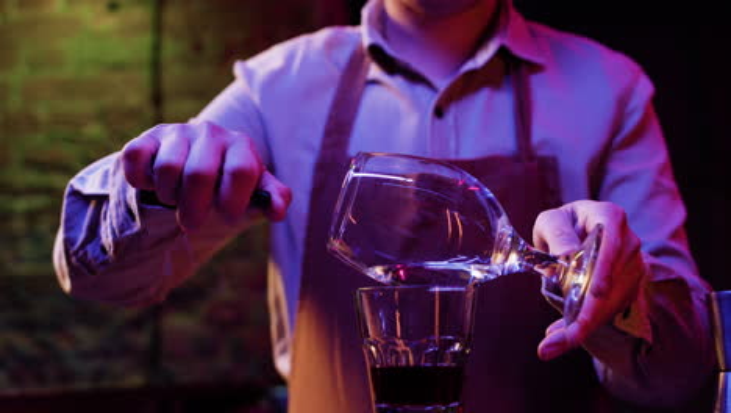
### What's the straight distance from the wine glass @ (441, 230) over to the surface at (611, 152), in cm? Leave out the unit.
45.3

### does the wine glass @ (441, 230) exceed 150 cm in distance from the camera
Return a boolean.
False

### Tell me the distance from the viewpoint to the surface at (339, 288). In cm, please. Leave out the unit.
124.5

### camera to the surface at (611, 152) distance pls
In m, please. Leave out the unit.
1.341

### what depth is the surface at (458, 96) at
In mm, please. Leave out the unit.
1371

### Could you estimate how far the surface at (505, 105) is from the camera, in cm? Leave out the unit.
137.6

